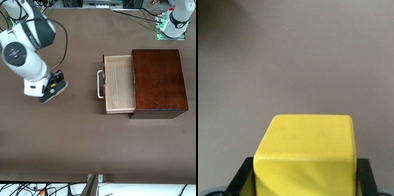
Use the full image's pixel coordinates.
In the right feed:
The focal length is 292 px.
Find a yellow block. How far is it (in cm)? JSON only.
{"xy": [305, 176], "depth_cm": 13.5}
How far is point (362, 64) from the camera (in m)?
0.40
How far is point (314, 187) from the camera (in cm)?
13.6
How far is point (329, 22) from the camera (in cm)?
40.0
